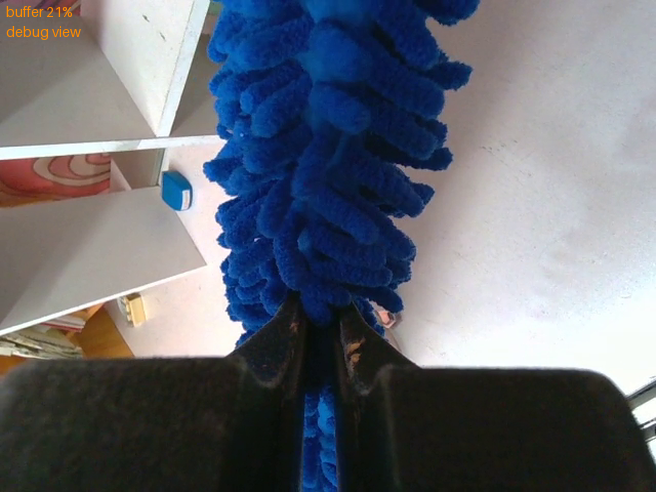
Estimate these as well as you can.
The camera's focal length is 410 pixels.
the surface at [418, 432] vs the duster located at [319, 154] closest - the surface at [418, 432]
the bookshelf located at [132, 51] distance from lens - 301mm
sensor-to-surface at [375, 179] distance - 115mm
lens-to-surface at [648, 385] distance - 237mm
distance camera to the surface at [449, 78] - 116mm
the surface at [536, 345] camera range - 276mm
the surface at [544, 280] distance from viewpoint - 261mm
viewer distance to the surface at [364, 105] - 105mm
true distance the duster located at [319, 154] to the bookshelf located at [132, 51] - 266mm
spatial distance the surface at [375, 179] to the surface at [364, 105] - 21mm
